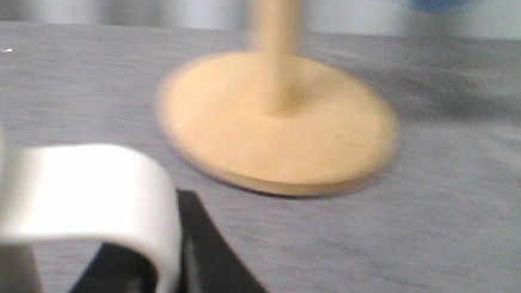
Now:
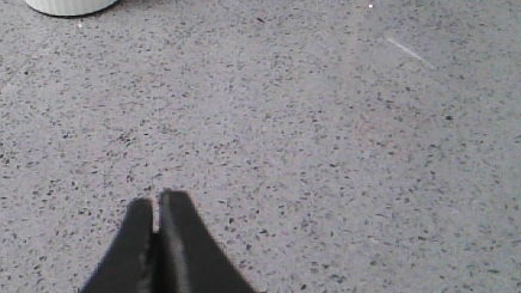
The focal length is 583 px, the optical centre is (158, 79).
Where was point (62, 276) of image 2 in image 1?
out of view
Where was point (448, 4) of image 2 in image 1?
out of view
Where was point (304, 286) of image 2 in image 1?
out of view
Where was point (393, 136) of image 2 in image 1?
out of view
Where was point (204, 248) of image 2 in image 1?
on the gripper
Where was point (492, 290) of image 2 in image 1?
out of view
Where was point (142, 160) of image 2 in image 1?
out of view
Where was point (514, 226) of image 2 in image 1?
out of view
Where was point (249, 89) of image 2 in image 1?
out of view
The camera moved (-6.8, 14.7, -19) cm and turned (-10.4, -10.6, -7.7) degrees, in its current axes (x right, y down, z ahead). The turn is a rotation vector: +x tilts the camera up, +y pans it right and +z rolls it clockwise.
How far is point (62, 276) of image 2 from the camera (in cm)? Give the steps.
Same point in image 1: out of view, so can't triangulate
Estimated depth ≈ 23.5 cm
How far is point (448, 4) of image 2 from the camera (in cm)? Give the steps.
Same point in image 1: out of view, so can't triangulate
Estimated depth ≈ 37.6 cm
